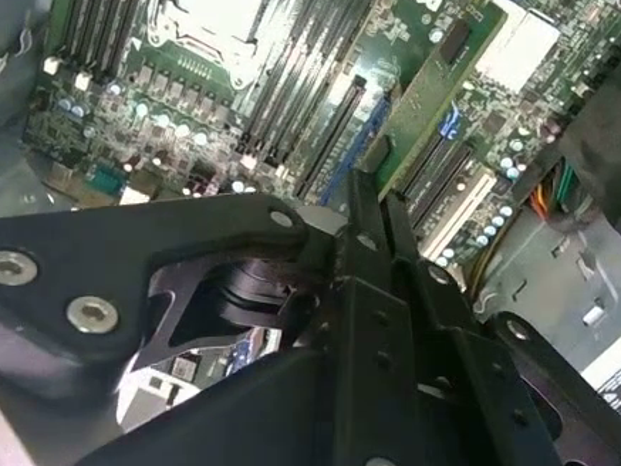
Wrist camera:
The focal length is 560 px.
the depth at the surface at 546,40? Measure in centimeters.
approximately 31.6 centimeters

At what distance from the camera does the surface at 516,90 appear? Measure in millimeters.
approximately 332 millimeters

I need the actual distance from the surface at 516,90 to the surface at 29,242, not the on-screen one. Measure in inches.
approximately 12.3 inches

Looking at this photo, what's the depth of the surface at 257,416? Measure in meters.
approximately 0.072 meters

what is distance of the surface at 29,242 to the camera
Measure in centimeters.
approximately 7.8 centimeters

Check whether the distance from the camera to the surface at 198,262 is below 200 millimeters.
yep

